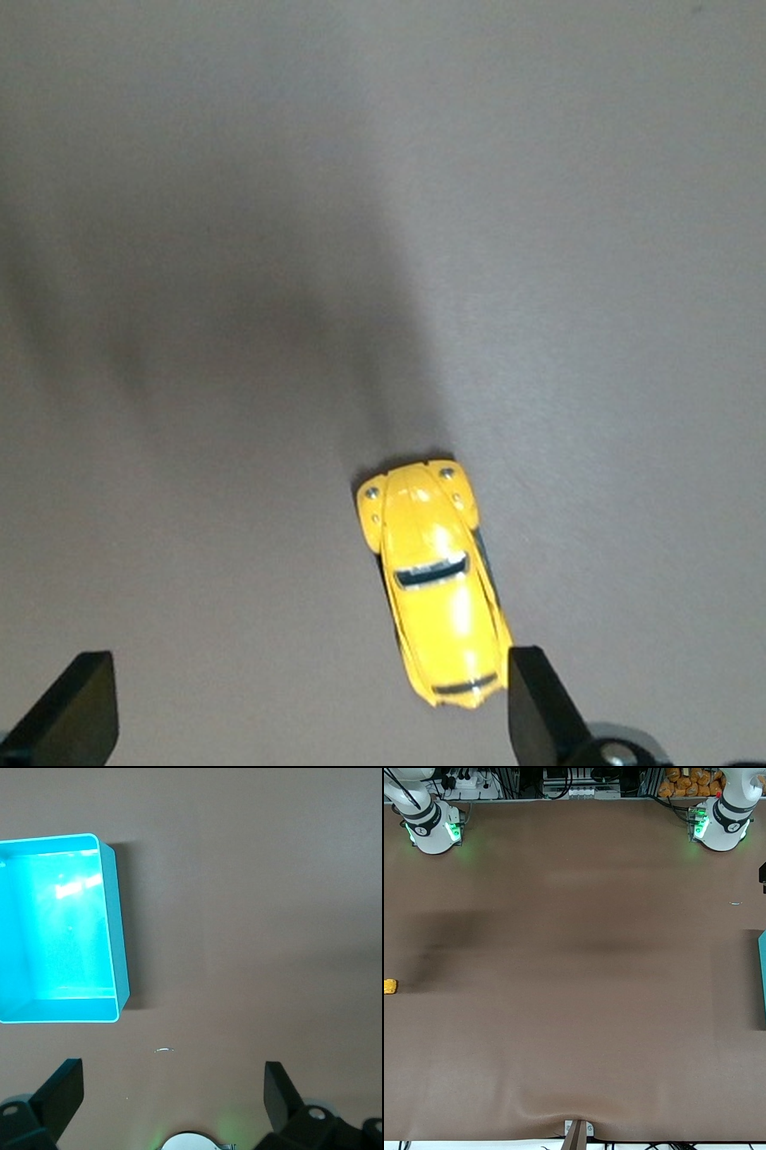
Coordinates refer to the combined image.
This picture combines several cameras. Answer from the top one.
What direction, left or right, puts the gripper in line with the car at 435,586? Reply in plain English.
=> Right, I think.
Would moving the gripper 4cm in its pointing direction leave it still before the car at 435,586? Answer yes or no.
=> yes
